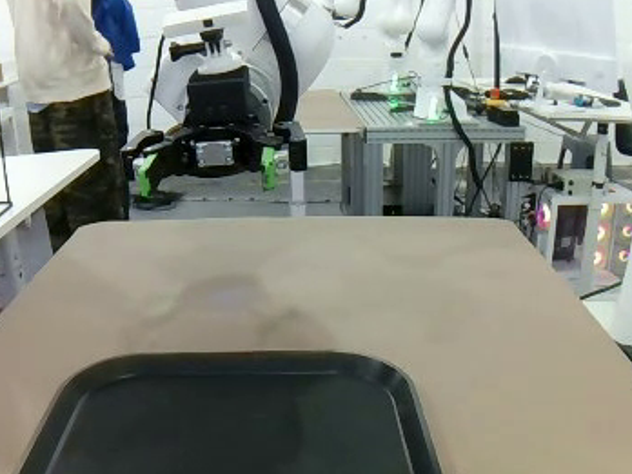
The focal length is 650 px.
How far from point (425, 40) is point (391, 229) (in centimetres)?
185.0

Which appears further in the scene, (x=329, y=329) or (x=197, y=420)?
(x=329, y=329)

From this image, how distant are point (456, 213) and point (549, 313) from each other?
2.140 meters

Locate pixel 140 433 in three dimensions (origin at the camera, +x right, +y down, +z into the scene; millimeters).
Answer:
(-122, 135, 430)

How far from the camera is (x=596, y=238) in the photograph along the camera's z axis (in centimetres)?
257.3

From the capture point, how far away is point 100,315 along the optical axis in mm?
612

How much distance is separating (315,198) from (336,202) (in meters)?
0.122

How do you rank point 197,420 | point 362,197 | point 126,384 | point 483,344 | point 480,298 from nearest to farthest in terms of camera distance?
point 197,420, point 126,384, point 483,344, point 480,298, point 362,197

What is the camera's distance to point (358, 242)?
0.797 m

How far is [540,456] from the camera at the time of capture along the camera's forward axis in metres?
0.410

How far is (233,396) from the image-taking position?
0.476 metres

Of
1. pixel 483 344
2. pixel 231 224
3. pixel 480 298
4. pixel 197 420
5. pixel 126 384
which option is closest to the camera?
pixel 197 420

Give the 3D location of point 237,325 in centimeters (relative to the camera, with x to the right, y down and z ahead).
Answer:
(-7.2, 8.1, 59.2)

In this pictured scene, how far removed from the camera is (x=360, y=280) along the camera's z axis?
0.688m

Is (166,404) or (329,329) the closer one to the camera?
(166,404)

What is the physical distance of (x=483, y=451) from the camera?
42.0 cm

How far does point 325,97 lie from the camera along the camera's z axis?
2.965 meters

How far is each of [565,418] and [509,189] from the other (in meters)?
2.211

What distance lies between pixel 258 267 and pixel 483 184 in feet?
6.822

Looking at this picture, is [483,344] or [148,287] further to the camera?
[148,287]

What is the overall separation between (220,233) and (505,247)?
14.07 inches

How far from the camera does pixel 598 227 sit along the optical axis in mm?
2566

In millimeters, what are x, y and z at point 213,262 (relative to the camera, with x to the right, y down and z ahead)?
(-117, 28, 739)
